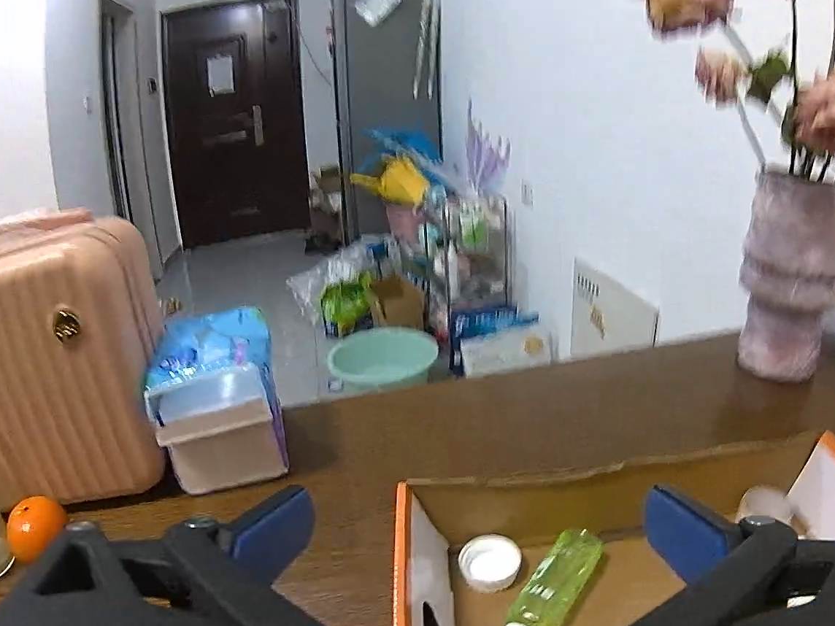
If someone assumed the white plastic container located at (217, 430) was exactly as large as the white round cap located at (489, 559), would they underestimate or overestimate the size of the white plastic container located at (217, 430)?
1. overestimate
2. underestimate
2. underestimate
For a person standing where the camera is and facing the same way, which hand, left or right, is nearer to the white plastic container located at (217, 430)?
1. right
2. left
2. left
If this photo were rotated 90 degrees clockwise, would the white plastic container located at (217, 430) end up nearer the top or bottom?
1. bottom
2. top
2. top
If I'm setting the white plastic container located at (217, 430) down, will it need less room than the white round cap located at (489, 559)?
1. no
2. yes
1. no
